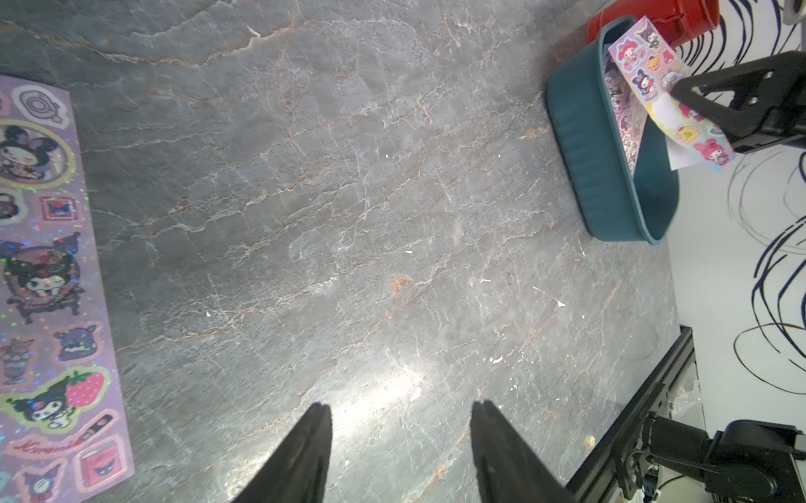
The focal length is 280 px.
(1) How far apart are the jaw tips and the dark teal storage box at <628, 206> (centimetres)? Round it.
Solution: 36cm.
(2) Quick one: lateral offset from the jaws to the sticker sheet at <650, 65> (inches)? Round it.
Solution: 11in to the right.
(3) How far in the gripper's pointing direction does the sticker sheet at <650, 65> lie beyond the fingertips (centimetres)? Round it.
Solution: 30cm.
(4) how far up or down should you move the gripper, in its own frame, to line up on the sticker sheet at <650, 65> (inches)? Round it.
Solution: 5in up.
